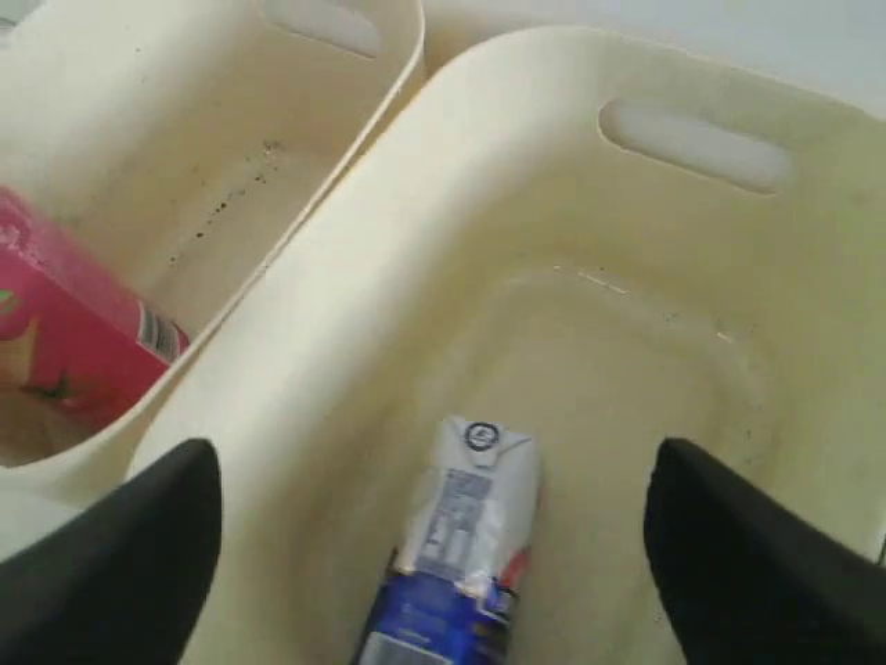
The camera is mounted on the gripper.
What lateral and vertical jog brings the TCP onto the line toward the circle-marked bin at column 180, row 132? [mm] Digits only. Positive means right and up.
=> [-143, 28]
what's the forward distance to the circle-marked bin at column 180, row 132 from the fingertips along the tool axis
[mm] Digits only.
=> 298
